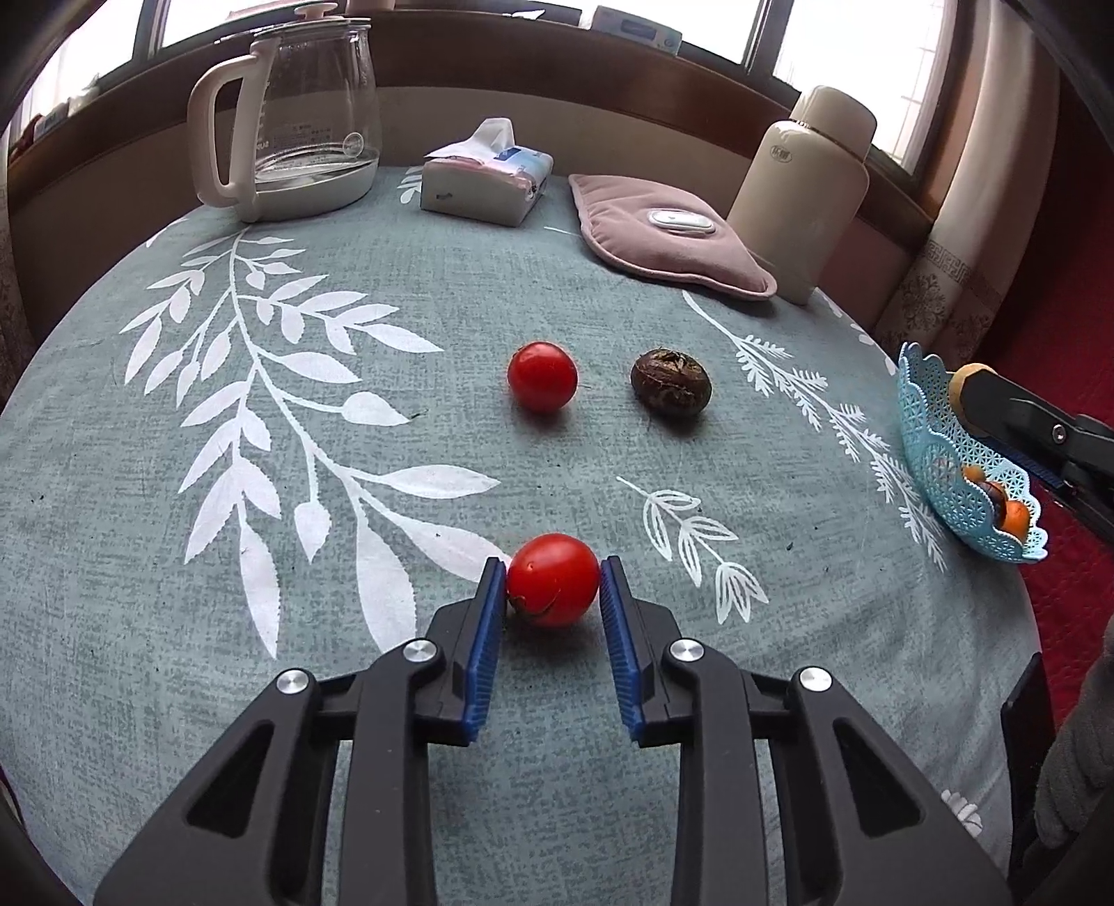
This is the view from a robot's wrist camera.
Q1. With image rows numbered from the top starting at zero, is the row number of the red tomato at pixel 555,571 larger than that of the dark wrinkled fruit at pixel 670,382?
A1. Yes

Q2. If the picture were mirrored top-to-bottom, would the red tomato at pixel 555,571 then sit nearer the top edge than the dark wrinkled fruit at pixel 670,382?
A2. Yes

